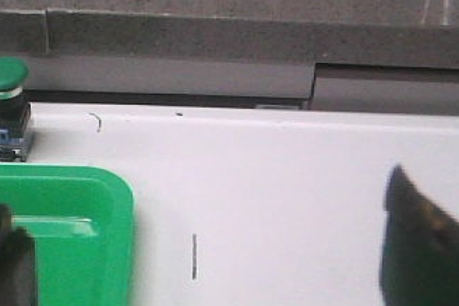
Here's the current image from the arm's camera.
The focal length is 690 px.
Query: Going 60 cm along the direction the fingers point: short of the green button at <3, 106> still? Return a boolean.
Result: false
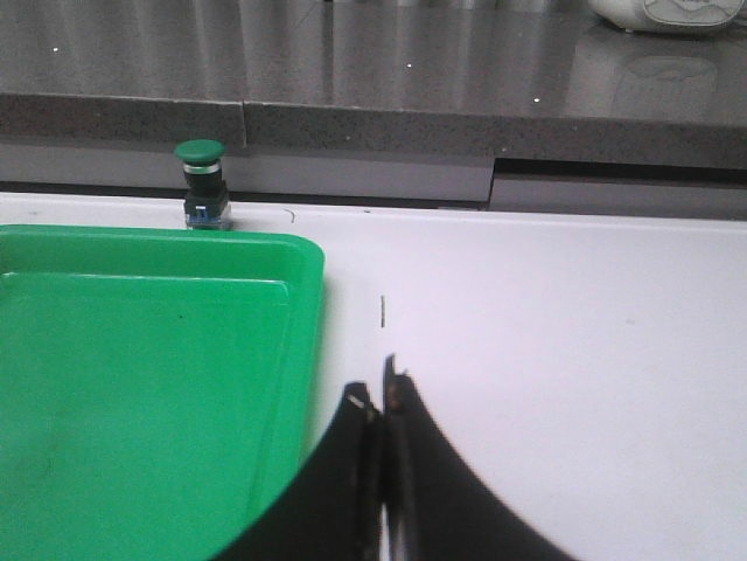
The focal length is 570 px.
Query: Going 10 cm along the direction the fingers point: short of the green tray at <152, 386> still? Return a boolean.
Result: true
